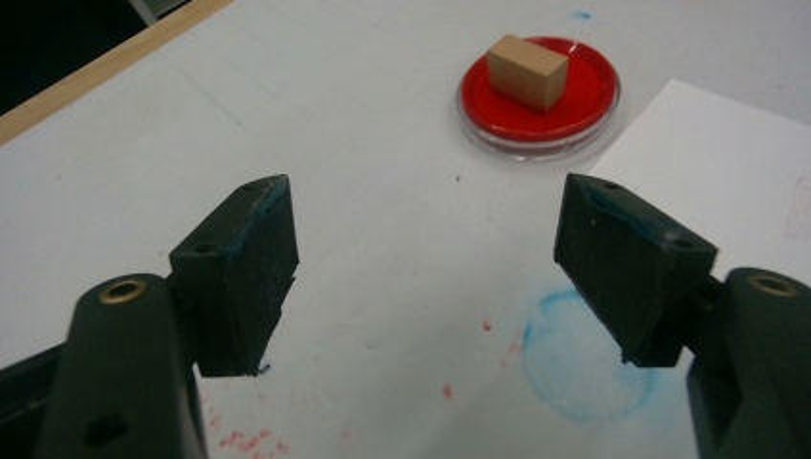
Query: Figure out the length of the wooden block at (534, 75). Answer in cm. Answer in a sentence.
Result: From one end to the other, the wooden block at (534, 75) is roughly 3.9 cm.
